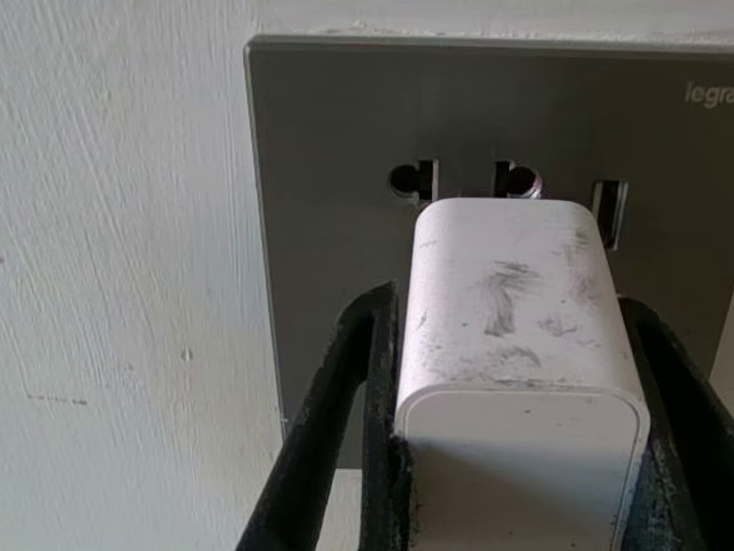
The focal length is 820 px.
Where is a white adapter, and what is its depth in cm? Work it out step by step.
Location: (521, 399)
Opposite edges: (401, 434), (647, 434)
Apparent size = 647 − 401 = 246 px
Physical size ≈ 2.8 cm
Depth = focal length × physical size ÷ apparent size = 820 × 2.8 ÷ 246 = 9.3 cm
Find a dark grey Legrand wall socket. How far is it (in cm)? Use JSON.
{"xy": [398, 121], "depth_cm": 13.5}
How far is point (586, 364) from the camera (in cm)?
9.5
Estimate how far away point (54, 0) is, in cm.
13.3
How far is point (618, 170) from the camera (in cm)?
14.0
